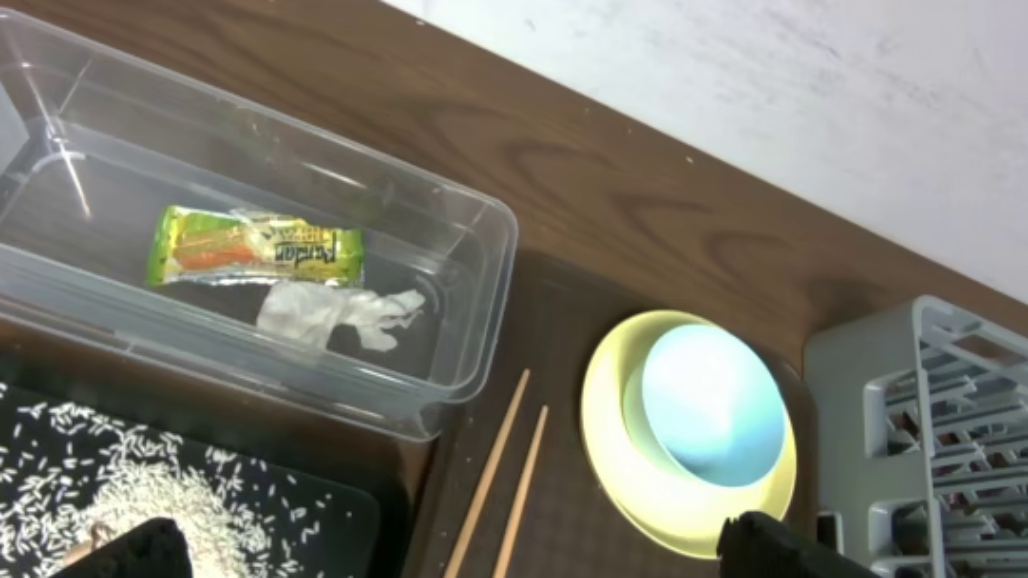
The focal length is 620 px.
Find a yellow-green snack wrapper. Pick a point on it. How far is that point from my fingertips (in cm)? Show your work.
Where the fingertips would meet: pixel (444, 548), depth ≈ 9.5 cm
Yellow-green snack wrapper: pixel (246, 246), depth ≈ 40.8 cm
Forward = object depth − fingertip depth = 40.8 − 9.5 = 31.3 cm
Right of the fingertips ≈ -13.5 cm
Down from the fingertips ≈ -8.9 cm
Straight-line distance = √(forward² + right² + down²) = √(31.3² + (-13.5)² + (-8.9)²) = 35.2 cm
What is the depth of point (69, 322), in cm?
37.0
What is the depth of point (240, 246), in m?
0.407
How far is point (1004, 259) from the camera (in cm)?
62.3
